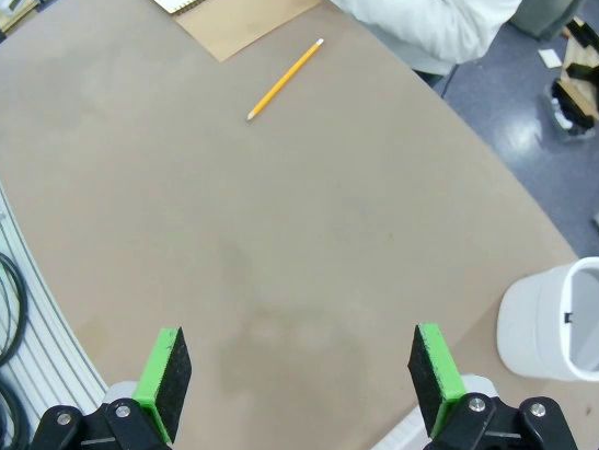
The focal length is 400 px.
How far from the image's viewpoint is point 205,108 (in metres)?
0.52

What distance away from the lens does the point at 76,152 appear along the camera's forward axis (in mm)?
495

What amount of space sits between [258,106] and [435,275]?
1.042ft

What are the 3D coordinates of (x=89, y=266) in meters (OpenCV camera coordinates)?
(-0.266, 0.053, 0.453)

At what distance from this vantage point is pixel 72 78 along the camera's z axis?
1.736 ft

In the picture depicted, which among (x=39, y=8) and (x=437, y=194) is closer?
(x=437, y=194)

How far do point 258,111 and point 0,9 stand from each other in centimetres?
172.6

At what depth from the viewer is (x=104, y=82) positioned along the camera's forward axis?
0.53 metres

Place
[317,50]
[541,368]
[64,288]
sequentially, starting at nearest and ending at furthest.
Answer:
[541,368]
[64,288]
[317,50]

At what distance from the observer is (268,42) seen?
0.56 metres

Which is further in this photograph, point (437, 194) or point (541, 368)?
point (437, 194)

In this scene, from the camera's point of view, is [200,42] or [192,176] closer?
[192,176]

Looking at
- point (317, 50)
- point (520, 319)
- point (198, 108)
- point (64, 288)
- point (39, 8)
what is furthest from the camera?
point (39, 8)

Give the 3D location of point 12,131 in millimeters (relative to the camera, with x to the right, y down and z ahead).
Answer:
(-453, -146, 500)

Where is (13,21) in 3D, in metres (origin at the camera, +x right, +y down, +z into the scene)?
(-1.356, -0.958, 1.347)

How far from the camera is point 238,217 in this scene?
48.0cm

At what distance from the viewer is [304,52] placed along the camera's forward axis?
1.817 ft

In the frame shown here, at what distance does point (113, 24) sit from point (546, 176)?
68.69 inches

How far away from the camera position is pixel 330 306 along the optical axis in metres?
0.46

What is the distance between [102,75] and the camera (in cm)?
53.2

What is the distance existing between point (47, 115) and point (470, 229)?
2.087ft

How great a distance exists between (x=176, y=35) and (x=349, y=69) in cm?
27.5

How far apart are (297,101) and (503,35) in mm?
1867
